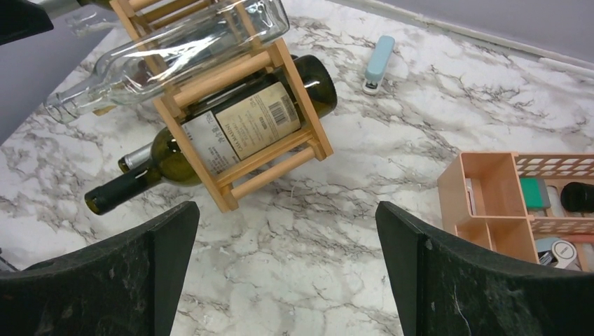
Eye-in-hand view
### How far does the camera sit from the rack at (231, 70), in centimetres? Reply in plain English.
The rack at (231, 70) is at a depth of 27.7 centimetres.

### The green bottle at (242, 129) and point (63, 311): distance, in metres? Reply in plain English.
The 3D distance between the green bottle at (242, 129) and point (63, 311) comes to 0.262 metres.

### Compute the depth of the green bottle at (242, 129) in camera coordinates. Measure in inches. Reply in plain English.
Seen from the camera, the green bottle at (242, 129) lies at a depth of 12.4 inches.

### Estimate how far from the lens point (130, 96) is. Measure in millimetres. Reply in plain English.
Point (130, 96) lies at roughly 303 millimetres from the camera.

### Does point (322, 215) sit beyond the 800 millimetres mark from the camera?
No.

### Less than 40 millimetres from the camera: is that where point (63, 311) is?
No.

